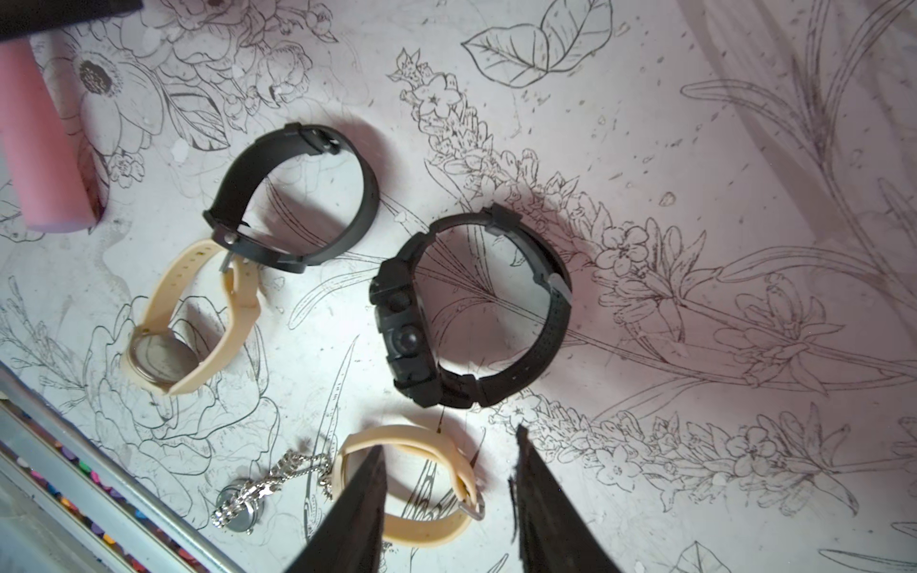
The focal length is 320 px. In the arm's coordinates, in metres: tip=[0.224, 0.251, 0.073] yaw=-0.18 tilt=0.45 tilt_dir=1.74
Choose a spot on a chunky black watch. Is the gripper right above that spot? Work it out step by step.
Chunky black watch: at (425, 380)
Spot straight below the gripper: (464, 416)
Offset right in the picture ≈ -0.013 m
Offset up in the picture ≈ 0.016 m
Picture right, in the arm's axes = (cos(yaw), sin(yaw)) = (cos(-0.18), sin(-0.18)) = (0.984, -0.179)
Picture up, in the arm's axes = (-sin(yaw), cos(yaw)) = (0.179, 0.984)
Move = offset right × picture right + offset up × picture up = -0.013 × (0.984, -0.179) + 0.016 × (0.179, 0.984) = (-0.010, 0.018) m
New position = tip + move = (0.224, 0.251) + (-0.010, 0.018) = (0.214, 0.269) m
Distance to move = √((-0.010)² + 0.018²) = 0.021 m
Lined up (within 0.02 m)? 0.021 ≥ 0.02, so no
